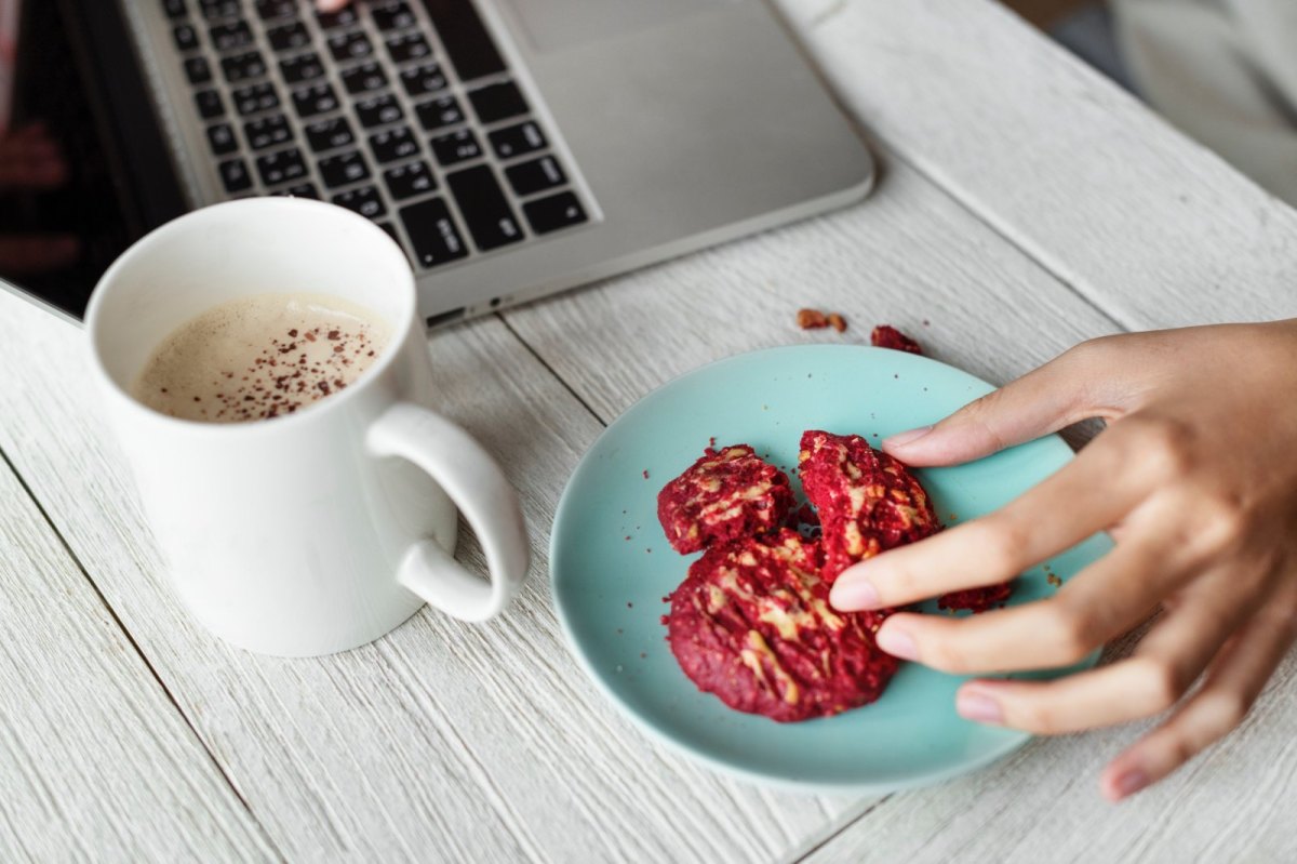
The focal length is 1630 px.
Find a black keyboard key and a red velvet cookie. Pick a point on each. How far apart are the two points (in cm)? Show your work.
Black keyboard key: at (484, 208), depth ≈ 57.0 cm
Red velvet cookie: at (773, 634), depth ≈ 44.1 cm
Difference across the image ≈ 16.1 cm
Depth difference = 57.0 - 44.1 = 12.9 cm
Distance = sqrt(difference across the image^2 + depth difference^2) = sqrt(16.1^2 + 12.9^2) = 20.6 cm
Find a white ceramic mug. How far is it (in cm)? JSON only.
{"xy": [316, 467], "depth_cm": 40.8}
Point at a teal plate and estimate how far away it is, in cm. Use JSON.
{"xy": [643, 563], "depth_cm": 47.1}
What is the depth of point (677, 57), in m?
0.631
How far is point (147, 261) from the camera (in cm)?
44.3
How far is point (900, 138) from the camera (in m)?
0.625
